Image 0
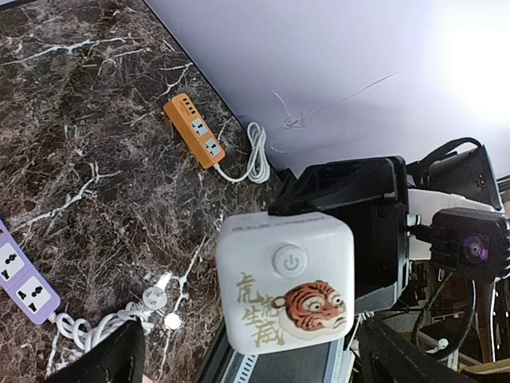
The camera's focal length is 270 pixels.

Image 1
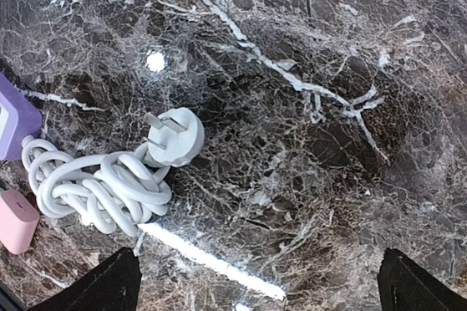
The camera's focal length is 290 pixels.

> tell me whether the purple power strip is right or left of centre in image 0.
Left.
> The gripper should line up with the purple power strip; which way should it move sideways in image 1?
Left.
